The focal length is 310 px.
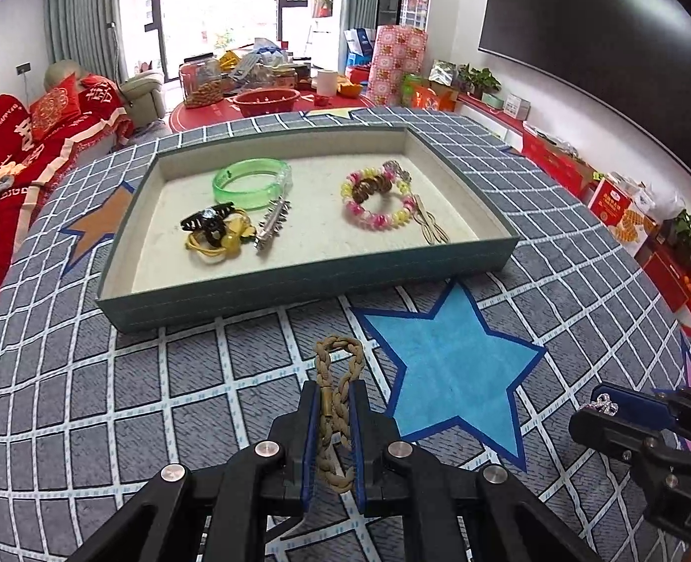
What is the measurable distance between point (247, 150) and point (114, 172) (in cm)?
21.9

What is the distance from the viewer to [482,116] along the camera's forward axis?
1.761 metres

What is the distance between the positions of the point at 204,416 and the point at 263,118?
44.8 cm

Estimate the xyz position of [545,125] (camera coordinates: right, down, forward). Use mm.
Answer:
(1344, -1085, 1559)

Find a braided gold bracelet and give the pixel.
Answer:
(338, 369)

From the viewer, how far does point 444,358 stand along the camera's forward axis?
0.168m

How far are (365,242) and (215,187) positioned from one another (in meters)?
0.140

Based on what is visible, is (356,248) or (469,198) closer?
(356,248)

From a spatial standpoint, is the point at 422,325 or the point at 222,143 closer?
the point at 422,325

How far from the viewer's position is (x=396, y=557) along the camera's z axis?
94mm

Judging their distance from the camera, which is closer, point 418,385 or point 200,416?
point 200,416

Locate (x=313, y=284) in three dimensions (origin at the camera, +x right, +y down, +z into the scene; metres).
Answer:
(-0.019, 0.002, 0.177)

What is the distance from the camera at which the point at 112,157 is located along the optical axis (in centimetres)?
35.2

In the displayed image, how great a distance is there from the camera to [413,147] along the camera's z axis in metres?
0.326

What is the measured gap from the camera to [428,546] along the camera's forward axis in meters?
0.042

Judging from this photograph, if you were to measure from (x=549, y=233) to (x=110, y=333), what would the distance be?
1.320ft

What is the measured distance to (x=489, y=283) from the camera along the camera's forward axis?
0.695 ft

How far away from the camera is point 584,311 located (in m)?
0.204
